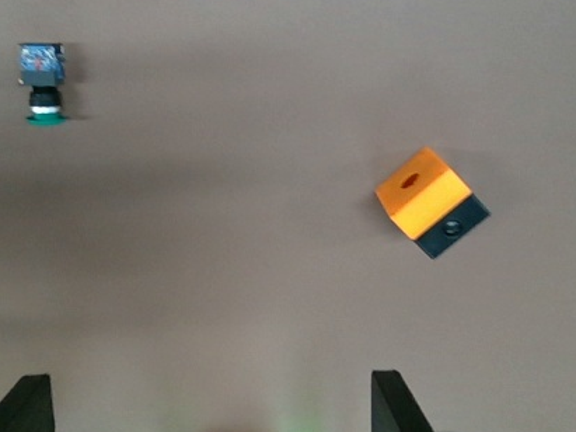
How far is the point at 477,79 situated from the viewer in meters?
0.548

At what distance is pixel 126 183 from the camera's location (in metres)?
0.571

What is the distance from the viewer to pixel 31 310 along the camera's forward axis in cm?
62.8

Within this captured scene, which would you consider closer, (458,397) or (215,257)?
(215,257)

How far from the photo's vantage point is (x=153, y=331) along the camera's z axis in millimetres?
649

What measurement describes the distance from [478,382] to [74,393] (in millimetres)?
507

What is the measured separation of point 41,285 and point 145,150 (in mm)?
210

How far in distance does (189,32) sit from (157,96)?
0.071 m

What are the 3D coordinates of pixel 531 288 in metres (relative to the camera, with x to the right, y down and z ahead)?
(0.281, 0.082, 0.652)

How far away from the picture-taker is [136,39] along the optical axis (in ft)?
1.677

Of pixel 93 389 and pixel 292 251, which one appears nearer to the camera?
pixel 292 251

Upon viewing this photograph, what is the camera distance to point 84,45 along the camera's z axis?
51.0 centimetres

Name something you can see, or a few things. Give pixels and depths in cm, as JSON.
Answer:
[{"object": "orange block", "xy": [430, 202], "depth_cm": 52.1}, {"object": "green-capped button", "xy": [45, 86], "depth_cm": 50.4}]

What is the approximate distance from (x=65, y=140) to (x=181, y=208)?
0.141 metres

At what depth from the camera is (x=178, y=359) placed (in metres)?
0.667

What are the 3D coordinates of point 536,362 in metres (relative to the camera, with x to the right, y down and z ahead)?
(0.303, 0.179, 0.697)

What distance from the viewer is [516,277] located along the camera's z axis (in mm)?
645
